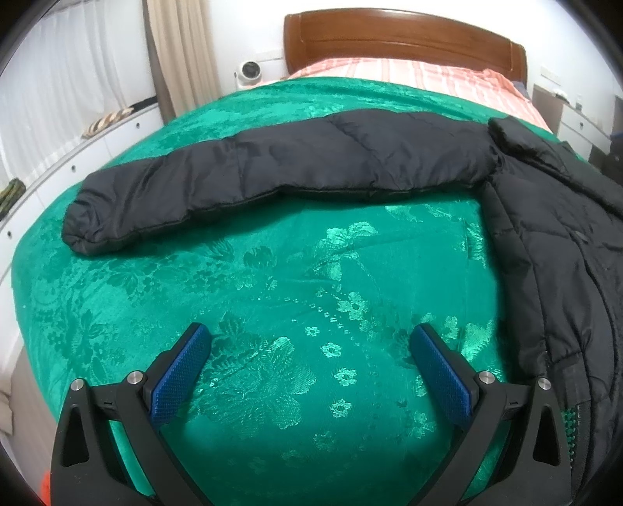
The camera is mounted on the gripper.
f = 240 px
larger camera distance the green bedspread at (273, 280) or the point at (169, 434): the green bedspread at (273, 280)
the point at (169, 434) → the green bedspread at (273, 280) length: 3.8 inches
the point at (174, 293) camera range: 4.9 inches
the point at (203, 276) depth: 5.2 inches
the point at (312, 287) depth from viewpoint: 4.8 inches
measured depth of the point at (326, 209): 6.4 inches
